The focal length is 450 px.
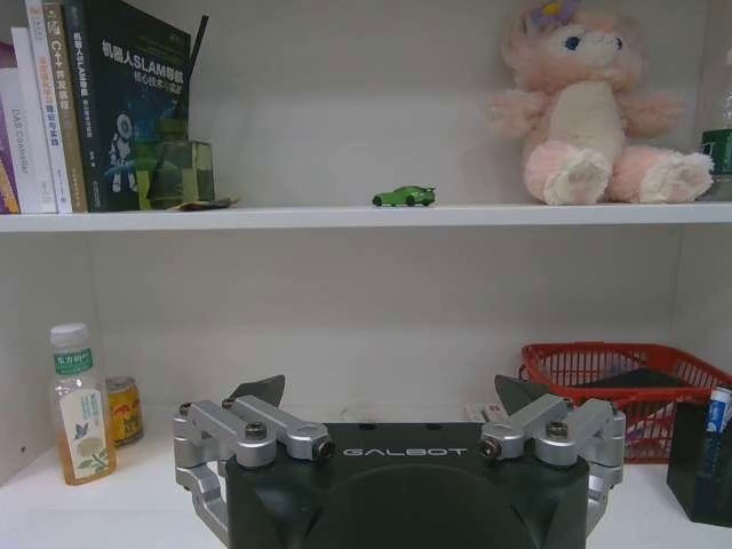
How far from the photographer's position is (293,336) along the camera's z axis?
0.758 m

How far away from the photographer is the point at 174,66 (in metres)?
0.650

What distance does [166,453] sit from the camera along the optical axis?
25.25 inches

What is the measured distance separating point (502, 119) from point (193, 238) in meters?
0.503

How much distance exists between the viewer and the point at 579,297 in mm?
722

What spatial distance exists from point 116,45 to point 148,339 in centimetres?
45.5

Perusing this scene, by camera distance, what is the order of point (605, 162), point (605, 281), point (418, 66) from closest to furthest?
1. point (605, 162)
2. point (418, 66)
3. point (605, 281)

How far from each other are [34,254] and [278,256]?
0.341 m

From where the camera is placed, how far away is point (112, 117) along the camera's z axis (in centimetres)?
54.8

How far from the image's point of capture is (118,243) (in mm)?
743

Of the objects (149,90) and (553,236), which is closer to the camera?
(149,90)

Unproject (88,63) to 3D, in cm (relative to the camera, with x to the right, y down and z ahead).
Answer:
(-31.9, -24.9, 51.2)

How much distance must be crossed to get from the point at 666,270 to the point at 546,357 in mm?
232

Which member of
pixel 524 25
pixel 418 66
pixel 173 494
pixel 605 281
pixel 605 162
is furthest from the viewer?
pixel 605 281

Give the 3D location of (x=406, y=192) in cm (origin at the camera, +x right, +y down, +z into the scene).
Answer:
(4.7, -10.5, 54.0)

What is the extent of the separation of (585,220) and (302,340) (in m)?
0.473

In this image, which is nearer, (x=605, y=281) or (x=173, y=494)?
(x=173, y=494)

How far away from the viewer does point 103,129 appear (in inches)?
21.03

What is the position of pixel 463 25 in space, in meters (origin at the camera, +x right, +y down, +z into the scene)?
(0.140, -0.370, 0.649)

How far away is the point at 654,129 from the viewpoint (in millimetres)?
570

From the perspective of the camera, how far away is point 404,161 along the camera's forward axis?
69.3cm

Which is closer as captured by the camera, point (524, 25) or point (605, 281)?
point (524, 25)

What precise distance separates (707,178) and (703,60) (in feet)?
0.886
